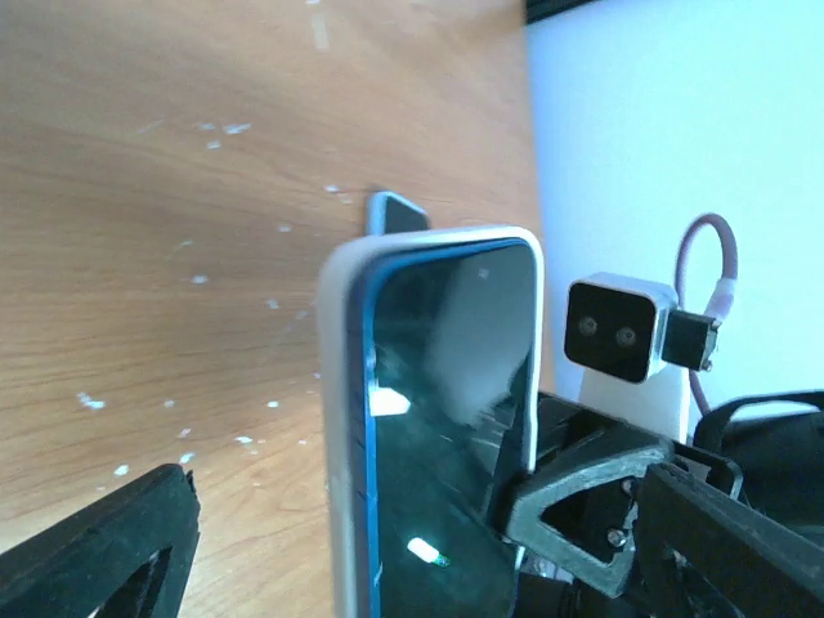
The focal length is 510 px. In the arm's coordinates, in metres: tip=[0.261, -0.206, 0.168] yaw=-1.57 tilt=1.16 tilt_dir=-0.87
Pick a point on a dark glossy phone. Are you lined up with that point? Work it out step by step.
Dark glossy phone: at (451, 426)
Where the gripper would land if lowered straight down: (20, 456)
Offset right in the image: about 0.043 m
Offset up in the image: about 0.011 m
Image right, in the arm's axes = (cos(yaw), sin(yaw)) = (cos(-1.57), sin(-1.57)) = (0.001, -1.000)
Image up, in the arm's axes = (-sin(yaw), cos(yaw)) = (1.000, 0.001)
Move = offset right * image right + offset up * image up = 0.043 * (0.001, -1.000) + 0.011 * (1.000, 0.001) = (0.011, -0.043) m
Goal = tip + move = (0.261, -0.206) + (0.011, -0.043) = (0.272, -0.249) m
Length of the move = sqrt(0.011^2 + (-0.043)^2) = 0.044 m
Lined up (within 0.02 m)? 0.044 >= 0.02, so no
